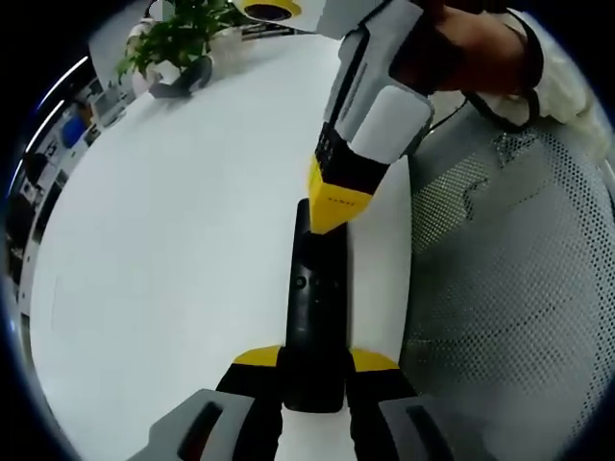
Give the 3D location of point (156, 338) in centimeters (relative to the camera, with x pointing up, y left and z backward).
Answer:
(-8.2, 14.1, -12.2)

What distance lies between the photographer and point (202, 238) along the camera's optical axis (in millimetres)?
160

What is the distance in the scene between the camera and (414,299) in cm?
14.4

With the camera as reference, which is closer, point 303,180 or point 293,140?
point 303,180

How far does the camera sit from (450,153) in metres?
0.144

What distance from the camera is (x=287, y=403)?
10.3 cm

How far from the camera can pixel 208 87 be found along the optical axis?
1.044 feet

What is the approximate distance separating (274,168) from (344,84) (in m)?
0.123

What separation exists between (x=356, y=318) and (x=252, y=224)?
0.111 m

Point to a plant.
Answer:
(178,43)

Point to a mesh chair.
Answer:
(509, 288)

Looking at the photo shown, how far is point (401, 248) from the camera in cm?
15.5

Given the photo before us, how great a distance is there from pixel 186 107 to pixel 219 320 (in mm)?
418

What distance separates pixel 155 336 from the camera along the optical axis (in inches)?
4.83

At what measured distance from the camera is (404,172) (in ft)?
0.613

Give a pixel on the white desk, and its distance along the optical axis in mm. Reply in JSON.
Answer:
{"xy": [173, 269], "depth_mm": 148}

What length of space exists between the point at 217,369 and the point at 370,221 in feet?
0.556

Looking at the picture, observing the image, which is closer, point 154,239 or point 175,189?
point 154,239

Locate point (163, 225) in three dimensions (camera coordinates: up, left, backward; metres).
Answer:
(0.020, 0.159, -0.167)

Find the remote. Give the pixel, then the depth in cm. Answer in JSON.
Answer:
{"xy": [317, 317], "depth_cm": 12.4}

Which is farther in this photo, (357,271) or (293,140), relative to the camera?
(293,140)
